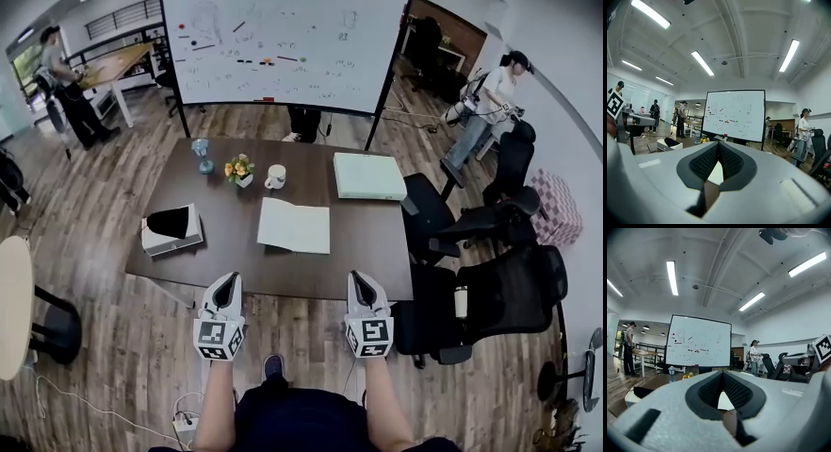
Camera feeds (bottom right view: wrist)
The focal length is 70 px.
how far pixel [705, 297] from pixel [673, 344]
Give it in metres. Reply in plain English.
Best guess: 2.61 m.
What distance is pixel [705, 297] from the camera at, in metres? Reply in plain English.
2.67 m.
How far off is pixel [685, 304] from whoever took this picture, in metres? Reply in plain English.
2.91 m or so.
Pixel [673, 344] — depth, in metres? Reply in plain English.
1.01 m.
What's the depth to pixel [696, 292], in metres? Reply in plain English.
2.55 m, roughly.
camera to pixel [703, 290] distance pls
Give it in metres. Reply in plain English.
Estimated at 2.45 m.
quick q: pixel [774, 331] under 1 m from the cam? Write 1 for yes and 0 for no.
0
What is the Euclidean distance between pixel [774, 331] and pixel [703, 290], in metres? Reply in plain English.
Close to 3.61 m.
